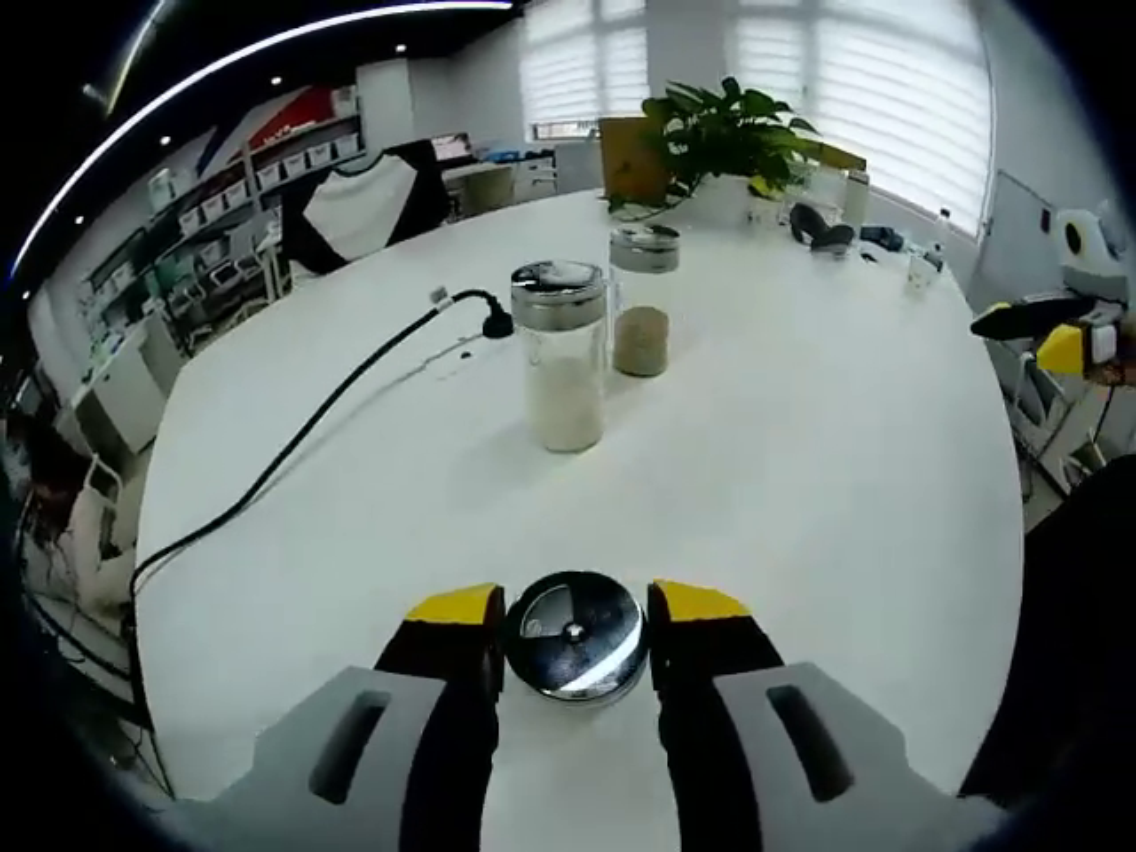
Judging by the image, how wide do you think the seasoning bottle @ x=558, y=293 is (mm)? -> 47 mm.
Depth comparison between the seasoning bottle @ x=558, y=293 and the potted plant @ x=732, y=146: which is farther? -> The potted plant.
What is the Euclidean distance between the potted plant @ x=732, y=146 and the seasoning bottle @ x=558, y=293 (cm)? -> 72.3 cm.
